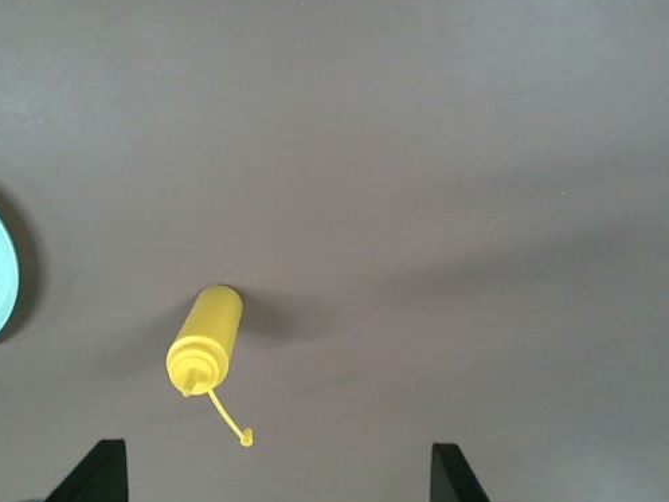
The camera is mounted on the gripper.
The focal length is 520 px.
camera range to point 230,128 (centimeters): 48.2
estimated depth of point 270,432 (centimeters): 56.7
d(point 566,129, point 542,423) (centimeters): 32.4
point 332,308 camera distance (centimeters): 53.4
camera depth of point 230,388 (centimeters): 55.0
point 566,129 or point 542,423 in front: point 566,129
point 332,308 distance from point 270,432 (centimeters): 16.2
